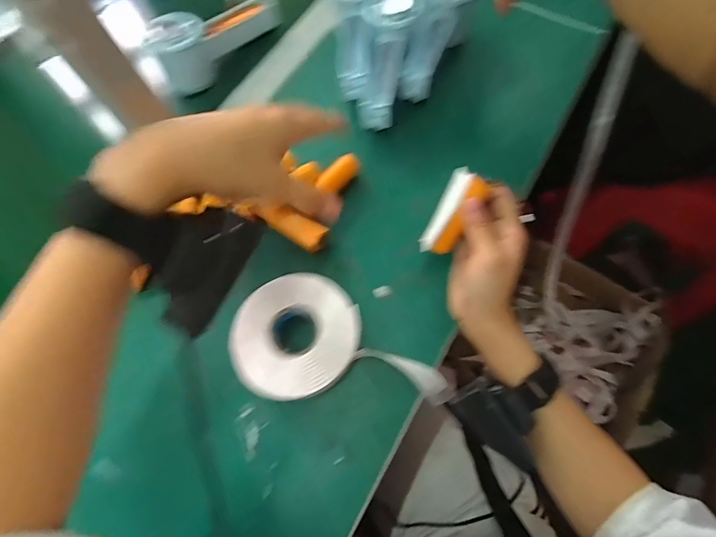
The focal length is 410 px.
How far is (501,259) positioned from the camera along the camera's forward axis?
31.0 cm

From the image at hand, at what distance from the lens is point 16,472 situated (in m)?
0.198

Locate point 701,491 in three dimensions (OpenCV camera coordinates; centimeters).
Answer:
(65.6, 42.5, 72.3)

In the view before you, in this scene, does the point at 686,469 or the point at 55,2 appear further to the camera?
the point at 686,469

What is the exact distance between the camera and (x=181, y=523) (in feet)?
1.052

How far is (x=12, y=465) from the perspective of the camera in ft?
0.646

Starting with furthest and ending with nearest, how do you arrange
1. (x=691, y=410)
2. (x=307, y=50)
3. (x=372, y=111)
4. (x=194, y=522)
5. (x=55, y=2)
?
1. (x=691, y=410)
2. (x=307, y=50)
3. (x=372, y=111)
4. (x=194, y=522)
5. (x=55, y=2)

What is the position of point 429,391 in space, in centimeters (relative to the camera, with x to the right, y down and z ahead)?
(6.0, 10.2, 33.4)

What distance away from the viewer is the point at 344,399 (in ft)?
1.163

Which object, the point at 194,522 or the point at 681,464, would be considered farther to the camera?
the point at 681,464

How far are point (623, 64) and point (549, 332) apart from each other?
478 millimetres

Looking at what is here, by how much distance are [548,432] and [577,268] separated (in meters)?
0.556

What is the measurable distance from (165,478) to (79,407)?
0.144 meters

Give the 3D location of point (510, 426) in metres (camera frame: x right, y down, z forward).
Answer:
(0.116, 0.119, 0.297)

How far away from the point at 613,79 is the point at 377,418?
1.812ft

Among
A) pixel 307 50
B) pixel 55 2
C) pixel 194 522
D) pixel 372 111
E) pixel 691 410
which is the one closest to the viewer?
pixel 55 2

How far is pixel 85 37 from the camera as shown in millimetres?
282

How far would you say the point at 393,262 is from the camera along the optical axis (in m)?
0.409

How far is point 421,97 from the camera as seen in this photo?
0.424m

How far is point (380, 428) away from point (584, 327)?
22.48 inches

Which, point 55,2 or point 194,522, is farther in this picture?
point 194,522

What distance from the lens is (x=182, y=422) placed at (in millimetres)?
342

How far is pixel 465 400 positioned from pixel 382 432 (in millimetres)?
79
